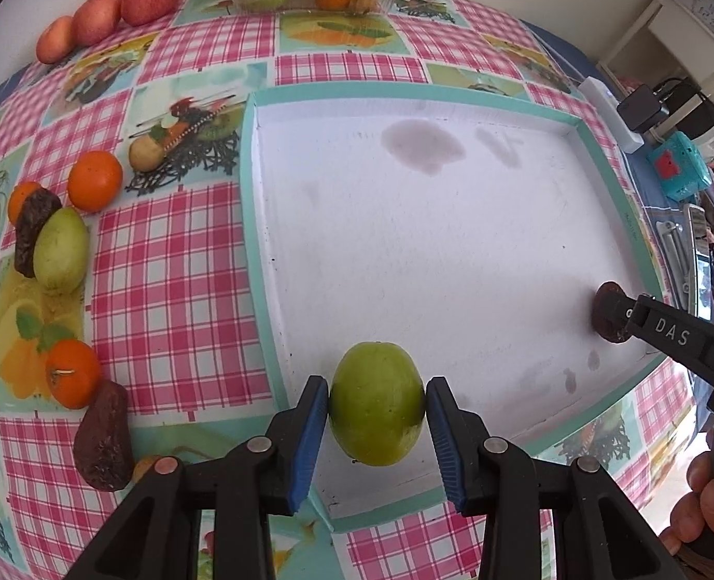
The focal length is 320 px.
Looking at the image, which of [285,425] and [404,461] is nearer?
[285,425]

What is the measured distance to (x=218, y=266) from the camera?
156 millimetres

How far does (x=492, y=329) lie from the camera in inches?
6.62

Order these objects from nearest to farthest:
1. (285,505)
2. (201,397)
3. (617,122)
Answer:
(285,505), (201,397), (617,122)

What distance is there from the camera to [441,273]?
0.565 ft

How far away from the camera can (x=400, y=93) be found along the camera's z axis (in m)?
0.184

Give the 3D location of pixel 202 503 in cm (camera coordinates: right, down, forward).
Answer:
(-4.0, 5.4, 6.1)

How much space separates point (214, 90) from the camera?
187 millimetres

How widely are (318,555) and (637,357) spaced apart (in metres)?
0.276

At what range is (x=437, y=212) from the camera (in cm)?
18.3

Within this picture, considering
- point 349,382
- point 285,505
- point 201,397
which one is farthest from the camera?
point 201,397

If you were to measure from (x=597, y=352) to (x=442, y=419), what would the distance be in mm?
172

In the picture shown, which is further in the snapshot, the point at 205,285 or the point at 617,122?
the point at 617,122

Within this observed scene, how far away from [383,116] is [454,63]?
0.393 ft

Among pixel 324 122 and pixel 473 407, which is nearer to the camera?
pixel 473 407

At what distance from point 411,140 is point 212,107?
0.144 metres

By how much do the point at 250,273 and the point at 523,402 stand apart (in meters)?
0.162

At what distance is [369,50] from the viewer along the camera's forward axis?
21.8 centimetres

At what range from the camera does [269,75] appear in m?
0.197

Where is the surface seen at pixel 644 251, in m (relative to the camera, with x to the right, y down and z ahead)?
(0.244, -0.036, 0.187)

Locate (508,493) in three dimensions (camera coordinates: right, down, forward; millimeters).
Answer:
(33, 44, 53)

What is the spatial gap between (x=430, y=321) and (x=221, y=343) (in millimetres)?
107

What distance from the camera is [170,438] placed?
0.417ft
